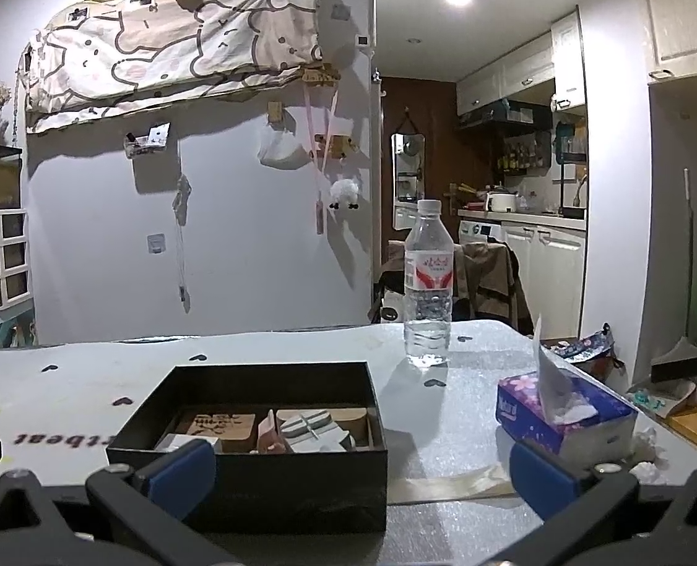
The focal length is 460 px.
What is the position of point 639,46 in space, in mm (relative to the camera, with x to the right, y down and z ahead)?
(1104, -955, 1355)

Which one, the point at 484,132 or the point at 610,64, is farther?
the point at 484,132

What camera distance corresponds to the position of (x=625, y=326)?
163.2 cm

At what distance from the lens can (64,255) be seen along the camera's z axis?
1271 millimetres

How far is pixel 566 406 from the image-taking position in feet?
1.16

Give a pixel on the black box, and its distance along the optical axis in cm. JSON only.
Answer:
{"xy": [258, 478], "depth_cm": 27.5}

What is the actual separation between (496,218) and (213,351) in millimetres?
2419

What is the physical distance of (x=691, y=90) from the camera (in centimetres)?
124.2

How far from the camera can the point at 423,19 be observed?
2170mm

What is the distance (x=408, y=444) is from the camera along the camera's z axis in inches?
16.31

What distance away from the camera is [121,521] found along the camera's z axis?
6.2 cm

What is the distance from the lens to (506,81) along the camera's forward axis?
2.62m

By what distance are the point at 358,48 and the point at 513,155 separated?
2389 millimetres

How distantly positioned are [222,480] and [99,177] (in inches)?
50.34

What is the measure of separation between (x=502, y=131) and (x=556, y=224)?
4.379 feet

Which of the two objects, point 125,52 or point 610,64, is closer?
point 125,52

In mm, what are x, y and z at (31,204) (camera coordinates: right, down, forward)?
(-1022, -279, 1220)

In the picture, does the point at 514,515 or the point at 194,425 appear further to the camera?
the point at 194,425
